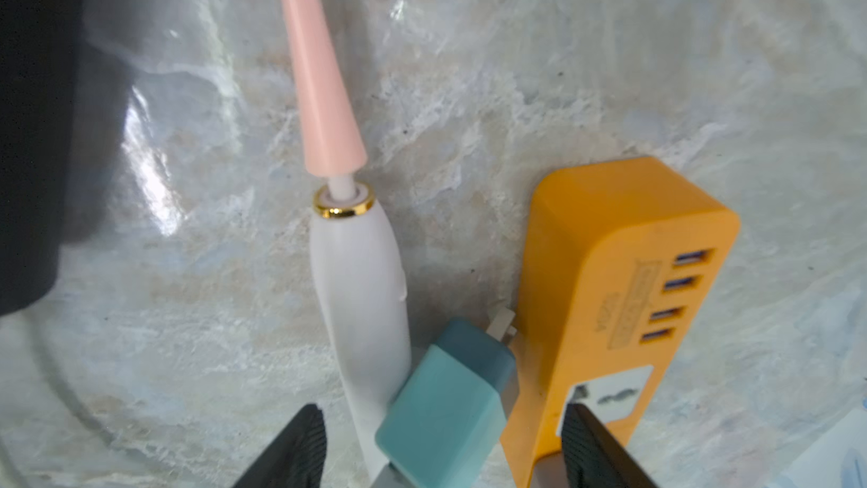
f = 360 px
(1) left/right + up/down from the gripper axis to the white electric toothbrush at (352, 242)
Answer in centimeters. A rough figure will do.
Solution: left 2 centimeters / up 5 centimeters
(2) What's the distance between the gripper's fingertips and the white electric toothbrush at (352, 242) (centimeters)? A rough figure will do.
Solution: roughly 5 centimeters
